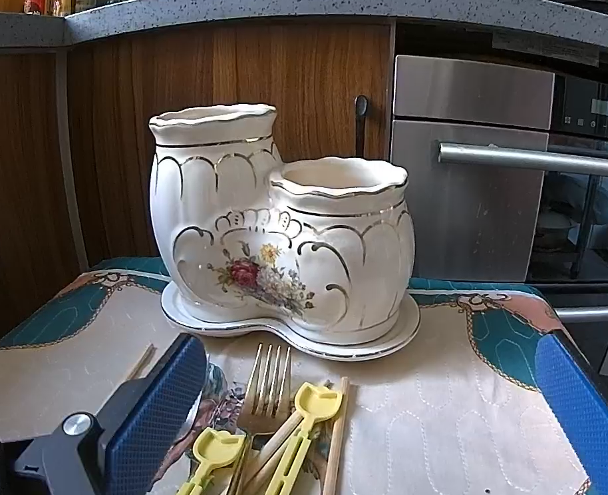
Of the steel oven at (565, 188) and the quilted mat at (452, 454), the one sitting further away is the steel oven.
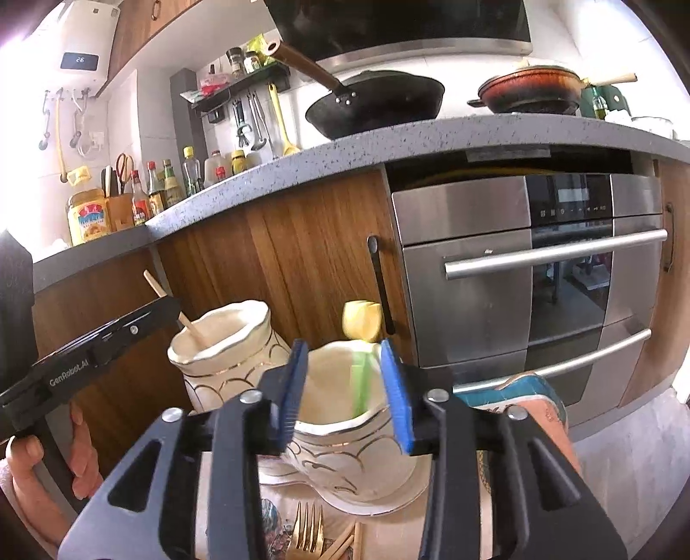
Of the yellow utensil at (361, 328) and the surface at (460, 334), the one sitting further away is the surface at (460, 334).
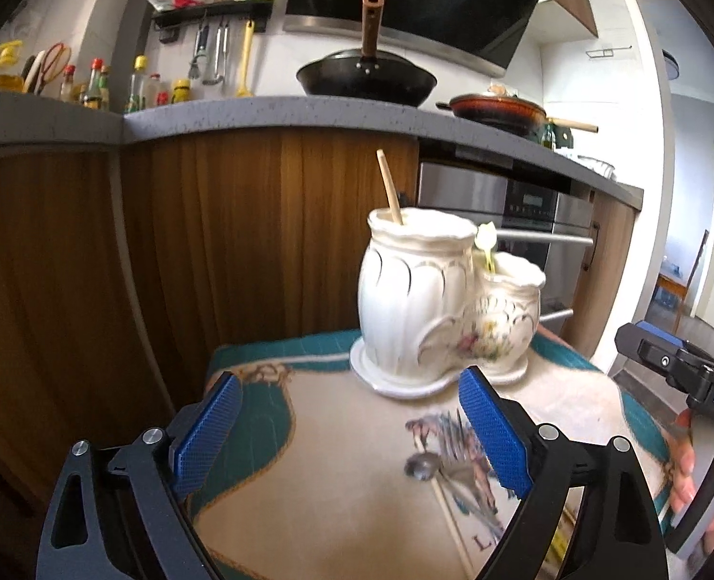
Of the surface at (262, 62) and the spoon at (421, 466), the one sitting further away is the surface at (262, 62).
